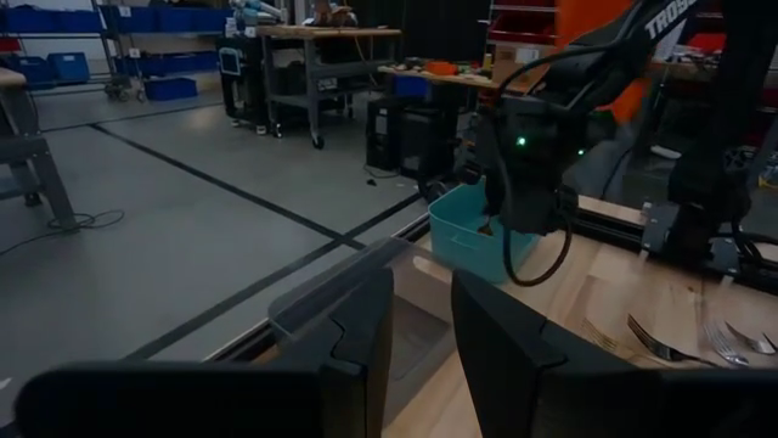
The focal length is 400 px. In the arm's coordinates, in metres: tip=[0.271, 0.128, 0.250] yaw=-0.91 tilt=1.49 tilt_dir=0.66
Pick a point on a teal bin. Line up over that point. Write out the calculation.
Teal bin: at (468, 250)
Where the gripper would land: below the image
Offset right in the image ≈ 0.097 m
Offset up in the image ≈ 0.350 m
Image right, in the arm's axes = (cos(yaw), sin(yaw)) = (cos(-0.91), sin(-0.91)) = (0.614, -0.790)
Image up, in the arm's axes = (-sin(yaw), cos(yaw)) = (0.790, 0.614)
Move = offset right × image right + offset up × image up = 0.097 × (0.614, -0.790) + 0.350 × (0.790, 0.614) = (0.336, 0.138) m
Target = tip + move = (0.271, 0.128) + (0.336, 0.138) = (0.607, 0.266) m
Length of the move = √(0.336² + 0.138²) = 0.363 m
Lined up before the move (within 0.02 m)? 0.363 ≥ 0.02, so no
